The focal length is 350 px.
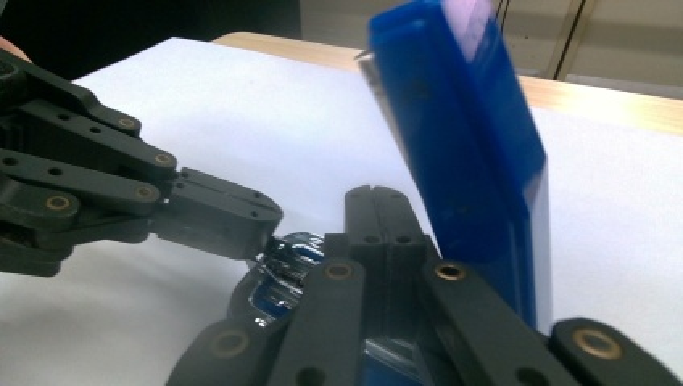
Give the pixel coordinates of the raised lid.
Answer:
(467, 161)

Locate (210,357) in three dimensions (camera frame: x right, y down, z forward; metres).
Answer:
(-0.019, 0.024, 0.051)

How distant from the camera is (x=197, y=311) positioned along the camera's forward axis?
15.8cm

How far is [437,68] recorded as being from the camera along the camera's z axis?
0.200ft

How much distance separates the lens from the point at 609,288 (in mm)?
153

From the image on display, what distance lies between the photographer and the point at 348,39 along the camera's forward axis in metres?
1.471

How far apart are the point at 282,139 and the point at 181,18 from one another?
2.471 ft

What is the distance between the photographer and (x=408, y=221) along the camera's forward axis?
0.276 feet

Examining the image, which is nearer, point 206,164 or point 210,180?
point 210,180

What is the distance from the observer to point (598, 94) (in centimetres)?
31.6

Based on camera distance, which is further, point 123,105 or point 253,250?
point 123,105

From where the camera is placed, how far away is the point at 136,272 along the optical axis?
0.176 metres

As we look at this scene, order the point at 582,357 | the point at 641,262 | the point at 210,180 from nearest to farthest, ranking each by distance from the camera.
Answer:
the point at 582,357
the point at 210,180
the point at 641,262

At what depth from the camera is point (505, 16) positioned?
118.7cm

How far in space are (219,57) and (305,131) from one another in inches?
7.69

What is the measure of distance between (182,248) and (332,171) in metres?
0.098

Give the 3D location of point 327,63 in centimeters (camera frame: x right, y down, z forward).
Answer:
(-1.5, -14.8, 40.0)

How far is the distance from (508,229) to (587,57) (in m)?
1.420
